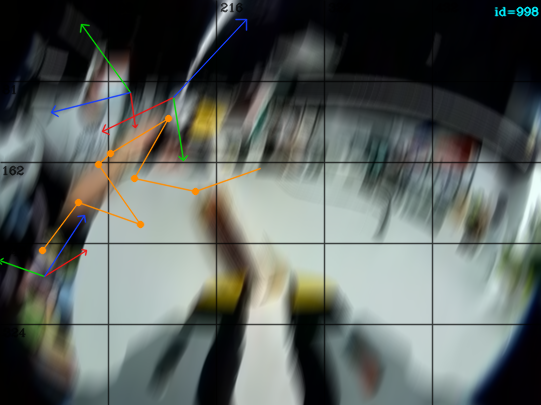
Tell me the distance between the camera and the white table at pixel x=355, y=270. ~9.1 inches
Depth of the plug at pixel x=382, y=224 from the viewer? ~15.4 inches
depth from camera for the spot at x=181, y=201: ~12.4 inches
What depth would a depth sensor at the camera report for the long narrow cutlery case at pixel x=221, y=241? ~8.6 inches
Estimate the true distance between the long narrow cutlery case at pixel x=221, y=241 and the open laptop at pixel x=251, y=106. ~24.6 inches
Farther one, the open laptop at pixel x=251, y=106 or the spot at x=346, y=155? The spot at x=346, y=155
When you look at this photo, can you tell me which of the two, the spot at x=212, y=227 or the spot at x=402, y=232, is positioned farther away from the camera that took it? The spot at x=402, y=232
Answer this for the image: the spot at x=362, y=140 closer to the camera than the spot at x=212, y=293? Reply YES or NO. NO
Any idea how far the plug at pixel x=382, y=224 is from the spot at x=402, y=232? ~4.3 inches
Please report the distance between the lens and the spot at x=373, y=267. ~9.6 inches
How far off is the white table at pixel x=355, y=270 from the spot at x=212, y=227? ~8.6 inches
